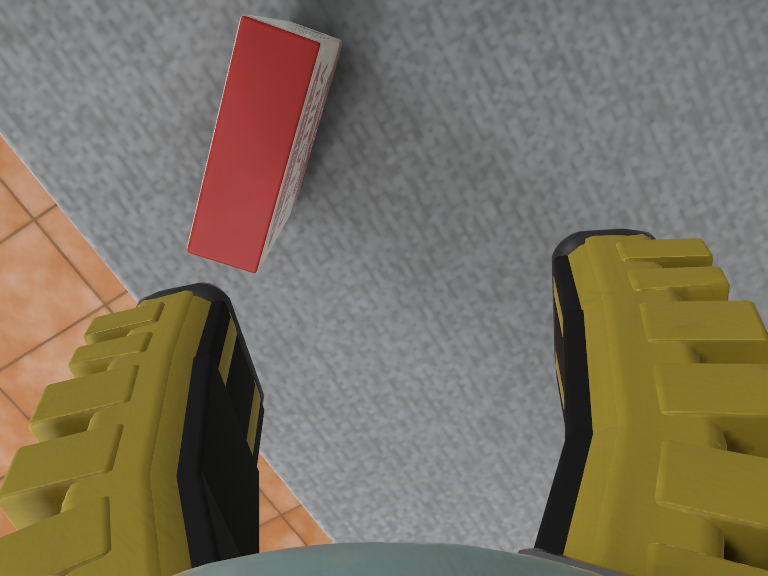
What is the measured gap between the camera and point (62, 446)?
85 millimetres

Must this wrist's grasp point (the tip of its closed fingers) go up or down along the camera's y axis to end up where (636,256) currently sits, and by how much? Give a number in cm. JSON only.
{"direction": "up", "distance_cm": 1.8}

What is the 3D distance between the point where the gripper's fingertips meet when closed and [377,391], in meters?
0.211

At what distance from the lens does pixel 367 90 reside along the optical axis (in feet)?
0.884

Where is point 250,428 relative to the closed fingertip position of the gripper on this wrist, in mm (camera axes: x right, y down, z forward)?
(-27, 14, 1)

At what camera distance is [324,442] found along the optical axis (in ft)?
1.103

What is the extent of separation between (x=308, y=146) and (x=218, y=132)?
0.068m

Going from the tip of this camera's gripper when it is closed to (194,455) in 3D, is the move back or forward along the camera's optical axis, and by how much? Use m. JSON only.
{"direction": "back", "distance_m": 0.034}

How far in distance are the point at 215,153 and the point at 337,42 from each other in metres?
0.077

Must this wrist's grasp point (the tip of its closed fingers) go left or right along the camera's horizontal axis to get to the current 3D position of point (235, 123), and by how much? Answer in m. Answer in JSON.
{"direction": "left", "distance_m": 0.047}

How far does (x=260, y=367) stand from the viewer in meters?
0.320

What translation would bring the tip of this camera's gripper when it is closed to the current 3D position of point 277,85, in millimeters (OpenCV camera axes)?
(-33, -72, 65)

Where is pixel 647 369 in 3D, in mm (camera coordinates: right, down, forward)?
(33, 10, 79)

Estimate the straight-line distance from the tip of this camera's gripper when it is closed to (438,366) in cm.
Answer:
20.5

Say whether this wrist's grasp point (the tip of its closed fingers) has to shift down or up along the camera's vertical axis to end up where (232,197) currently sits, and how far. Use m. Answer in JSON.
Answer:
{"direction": "up", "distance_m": 0.041}

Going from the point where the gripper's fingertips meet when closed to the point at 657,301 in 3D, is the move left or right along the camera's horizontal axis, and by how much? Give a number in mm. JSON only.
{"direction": "right", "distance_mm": 37}

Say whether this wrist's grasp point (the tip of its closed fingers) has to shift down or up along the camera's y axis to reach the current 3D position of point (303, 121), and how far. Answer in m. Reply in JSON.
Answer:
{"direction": "up", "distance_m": 0.065}

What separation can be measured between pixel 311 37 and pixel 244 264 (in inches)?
2.85

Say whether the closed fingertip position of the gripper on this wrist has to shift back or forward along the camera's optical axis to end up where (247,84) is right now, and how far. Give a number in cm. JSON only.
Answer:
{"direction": "forward", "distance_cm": 6.5}

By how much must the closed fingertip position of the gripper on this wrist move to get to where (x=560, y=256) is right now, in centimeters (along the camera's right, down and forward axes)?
(2.9, -1.8, -0.7)
